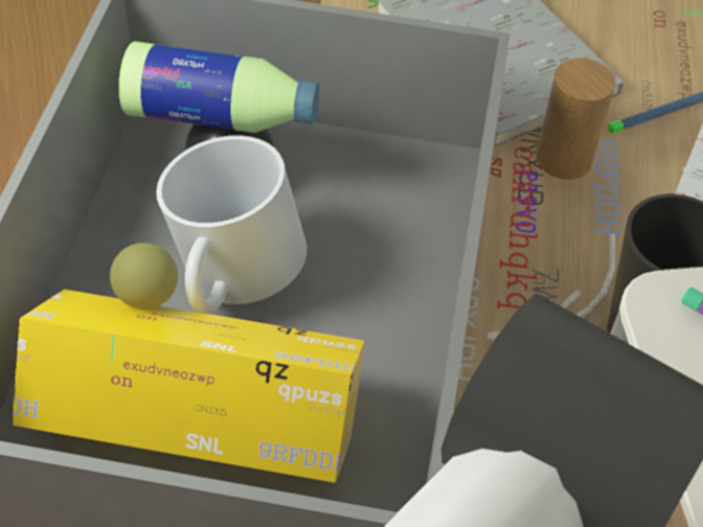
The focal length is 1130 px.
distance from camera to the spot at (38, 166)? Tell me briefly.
74.7 cm.
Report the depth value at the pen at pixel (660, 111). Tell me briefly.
Roughly 94.2 cm.
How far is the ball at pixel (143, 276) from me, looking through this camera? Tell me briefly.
Around 70.7 cm.
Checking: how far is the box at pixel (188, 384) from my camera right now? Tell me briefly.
About 67.7 cm from the camera.
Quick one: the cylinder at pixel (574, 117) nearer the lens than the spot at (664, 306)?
no
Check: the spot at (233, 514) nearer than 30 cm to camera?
no
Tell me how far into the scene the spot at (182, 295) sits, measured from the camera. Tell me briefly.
I'd say 81.5 cm.
